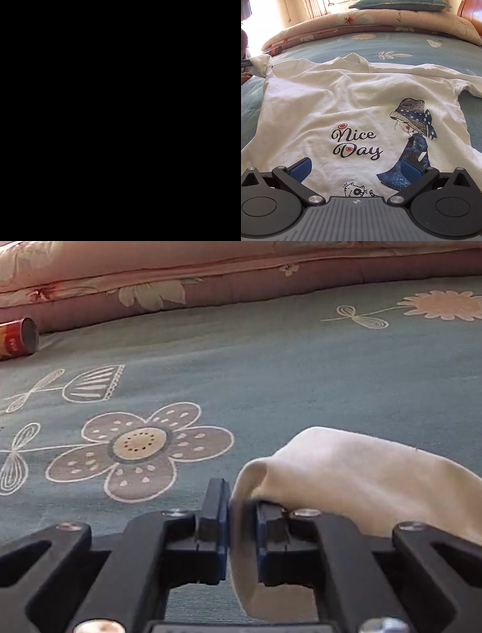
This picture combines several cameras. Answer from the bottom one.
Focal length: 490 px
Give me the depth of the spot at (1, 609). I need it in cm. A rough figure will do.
7 cm

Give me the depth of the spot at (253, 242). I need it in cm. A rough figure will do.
79 cm

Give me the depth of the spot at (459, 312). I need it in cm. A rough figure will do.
61 cm

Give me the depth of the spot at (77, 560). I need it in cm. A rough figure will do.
9 cm

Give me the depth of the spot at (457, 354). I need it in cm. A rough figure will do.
49 cm

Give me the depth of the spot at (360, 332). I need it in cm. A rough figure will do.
60 cm

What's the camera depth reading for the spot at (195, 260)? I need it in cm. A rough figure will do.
83 cm

